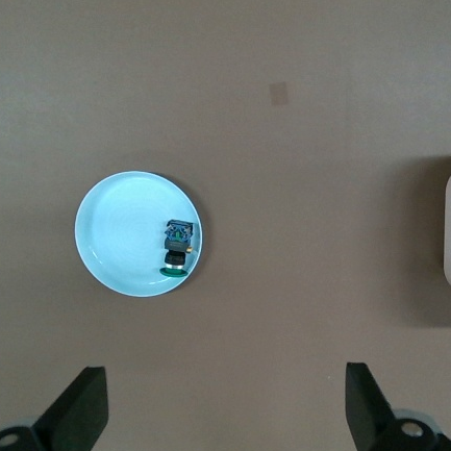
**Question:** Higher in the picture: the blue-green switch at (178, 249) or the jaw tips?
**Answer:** The blue-green switch at (178, 249).

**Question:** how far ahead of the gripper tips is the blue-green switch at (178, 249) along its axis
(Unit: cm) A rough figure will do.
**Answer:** 40cm.

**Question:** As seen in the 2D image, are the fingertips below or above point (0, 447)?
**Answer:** Above.

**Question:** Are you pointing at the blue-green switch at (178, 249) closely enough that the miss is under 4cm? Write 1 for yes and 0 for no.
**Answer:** 0

